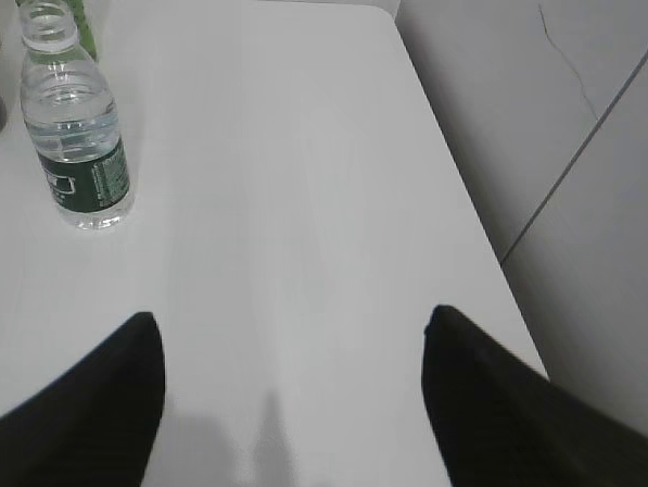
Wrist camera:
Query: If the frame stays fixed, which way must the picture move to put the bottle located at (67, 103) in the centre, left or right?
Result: right
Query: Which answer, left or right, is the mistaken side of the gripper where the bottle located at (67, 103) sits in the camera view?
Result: right
